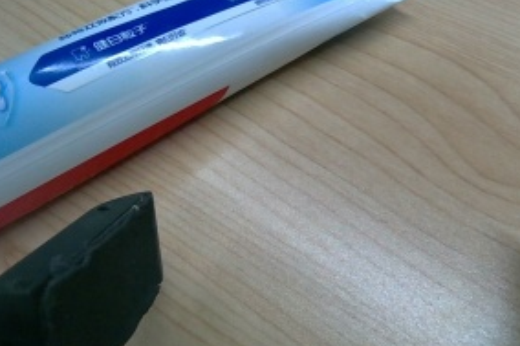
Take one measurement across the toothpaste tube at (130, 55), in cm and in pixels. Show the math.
Real size: about 3.7 cm
Edges: (108, 15), (171, 128)
Size in pixels = sqrt((171 - 108)^2 + (128 - 15)^2) = 129 px
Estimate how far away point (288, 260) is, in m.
0.108
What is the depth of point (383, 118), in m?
0.129
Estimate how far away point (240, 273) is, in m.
0.107
